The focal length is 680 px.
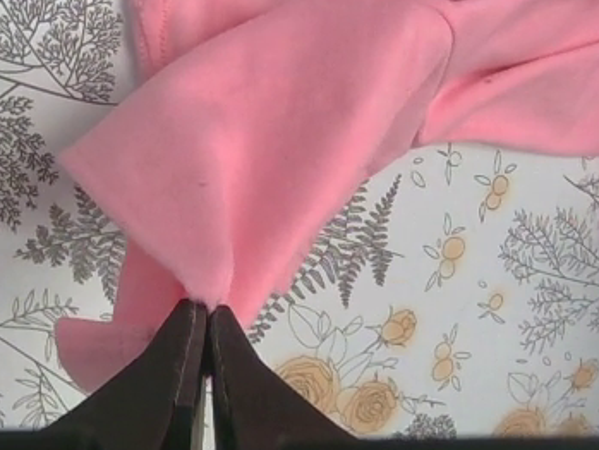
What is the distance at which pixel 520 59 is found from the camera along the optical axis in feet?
0.975

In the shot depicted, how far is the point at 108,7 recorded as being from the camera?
216 mm

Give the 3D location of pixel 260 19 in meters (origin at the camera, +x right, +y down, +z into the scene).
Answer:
(-0.014, -0.069, 0.229)

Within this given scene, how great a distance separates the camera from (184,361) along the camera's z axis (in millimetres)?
102

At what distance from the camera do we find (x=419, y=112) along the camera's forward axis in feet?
0.899

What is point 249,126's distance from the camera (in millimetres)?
226

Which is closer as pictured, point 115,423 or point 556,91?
point 115,423

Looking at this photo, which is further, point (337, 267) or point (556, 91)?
point (556, 91)

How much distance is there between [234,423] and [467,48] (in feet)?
0.743

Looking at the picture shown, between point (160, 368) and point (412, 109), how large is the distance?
0.638ft

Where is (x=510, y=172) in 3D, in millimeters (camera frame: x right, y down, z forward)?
(96, -24, 325)

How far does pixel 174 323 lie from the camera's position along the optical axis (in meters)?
0.122

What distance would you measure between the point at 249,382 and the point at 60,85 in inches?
6.10

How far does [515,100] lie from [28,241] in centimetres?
21.4

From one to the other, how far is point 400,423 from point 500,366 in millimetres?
63

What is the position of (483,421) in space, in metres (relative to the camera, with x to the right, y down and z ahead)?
(0.093, 0.101, 0.358)

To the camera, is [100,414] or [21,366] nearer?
[100,414]

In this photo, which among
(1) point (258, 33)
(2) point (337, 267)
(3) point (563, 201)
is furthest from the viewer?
(3) point (563, 201)

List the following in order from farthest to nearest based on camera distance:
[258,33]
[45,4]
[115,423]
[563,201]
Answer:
1. [563,201]
2. [258,33]
3. [45,4]
4. [115,423]

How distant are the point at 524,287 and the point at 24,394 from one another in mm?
241

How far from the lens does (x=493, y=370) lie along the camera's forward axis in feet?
1.156

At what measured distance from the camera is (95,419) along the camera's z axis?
78 millimetres

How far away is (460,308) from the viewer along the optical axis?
330mm
